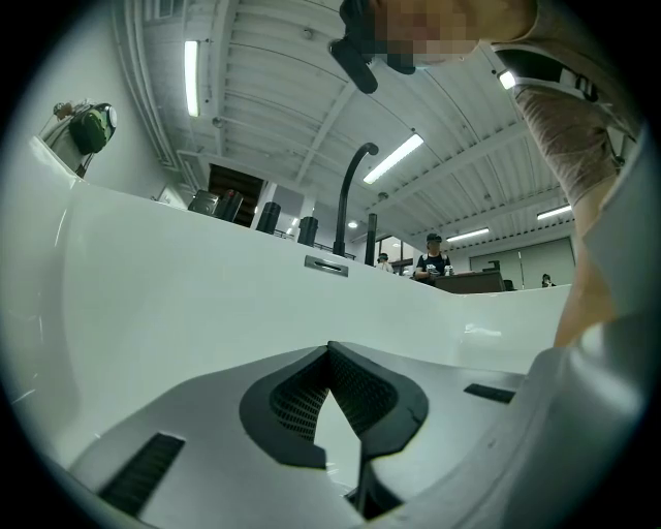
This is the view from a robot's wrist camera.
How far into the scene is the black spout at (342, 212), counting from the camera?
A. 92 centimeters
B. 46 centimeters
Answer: B. 46 centimeters
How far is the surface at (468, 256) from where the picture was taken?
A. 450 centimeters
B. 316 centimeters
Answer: A. 450 centimeters
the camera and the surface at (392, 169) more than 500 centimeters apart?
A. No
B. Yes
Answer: A. No
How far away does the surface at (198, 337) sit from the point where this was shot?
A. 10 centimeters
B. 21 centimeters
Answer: B. 21 centimeters
